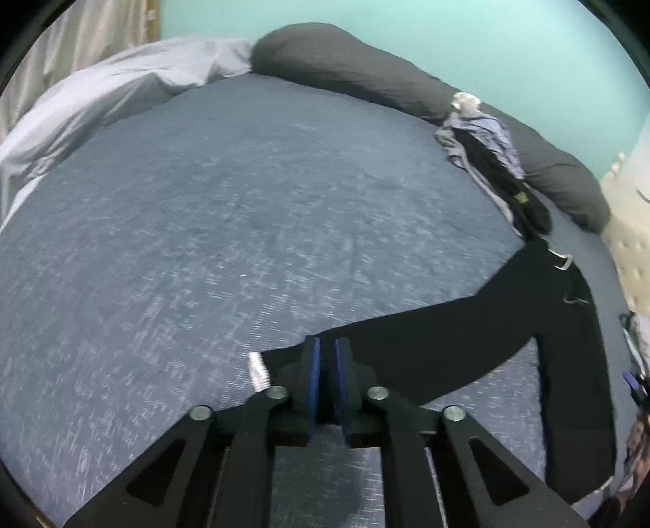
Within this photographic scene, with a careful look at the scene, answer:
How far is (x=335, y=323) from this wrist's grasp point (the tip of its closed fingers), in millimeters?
79

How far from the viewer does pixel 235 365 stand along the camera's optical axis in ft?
0.546

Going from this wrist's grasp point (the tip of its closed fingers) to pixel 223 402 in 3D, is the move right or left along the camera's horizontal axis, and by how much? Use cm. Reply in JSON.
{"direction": "left", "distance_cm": 7.2}

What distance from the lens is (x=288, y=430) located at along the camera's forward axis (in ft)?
0.201

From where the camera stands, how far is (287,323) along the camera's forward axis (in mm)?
198

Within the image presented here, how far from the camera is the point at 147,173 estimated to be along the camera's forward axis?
0.256 m

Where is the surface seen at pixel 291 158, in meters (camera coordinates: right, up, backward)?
(-0.053, 0.178, -0.348)

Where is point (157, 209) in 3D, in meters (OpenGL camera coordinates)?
(-0.190, 0.074, -0.227)

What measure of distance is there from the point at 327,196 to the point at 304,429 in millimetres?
287

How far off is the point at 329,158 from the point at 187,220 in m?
0.248

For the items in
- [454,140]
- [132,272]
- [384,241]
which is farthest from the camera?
[454,140]

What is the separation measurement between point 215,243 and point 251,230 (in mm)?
40

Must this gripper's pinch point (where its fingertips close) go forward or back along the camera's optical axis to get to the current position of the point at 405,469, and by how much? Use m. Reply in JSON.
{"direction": "back", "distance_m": 0.089}

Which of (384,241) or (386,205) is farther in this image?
(386,205)

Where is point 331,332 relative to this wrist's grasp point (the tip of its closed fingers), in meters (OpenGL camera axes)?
(0.005, -0.011, -0.069)

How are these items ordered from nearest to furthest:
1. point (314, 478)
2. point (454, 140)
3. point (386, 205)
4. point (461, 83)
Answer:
point (314, 478)
point (386, 205)
point (454, 140)
point (461, 83)

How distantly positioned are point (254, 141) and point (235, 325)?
0.317 m

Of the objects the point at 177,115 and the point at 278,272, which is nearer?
the point at 278,272

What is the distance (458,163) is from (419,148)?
0.387ft

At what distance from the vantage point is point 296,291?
0.217 meters

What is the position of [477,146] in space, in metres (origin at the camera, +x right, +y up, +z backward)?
(0.421, 0.361, -0.534)

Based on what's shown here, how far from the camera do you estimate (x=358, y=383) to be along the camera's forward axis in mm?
79

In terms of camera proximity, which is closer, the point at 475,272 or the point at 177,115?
the point at 475,272

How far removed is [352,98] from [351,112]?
0.515 ft

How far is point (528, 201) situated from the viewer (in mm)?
438

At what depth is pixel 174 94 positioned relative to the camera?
45.5 cm

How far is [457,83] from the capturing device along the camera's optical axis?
2.439ft
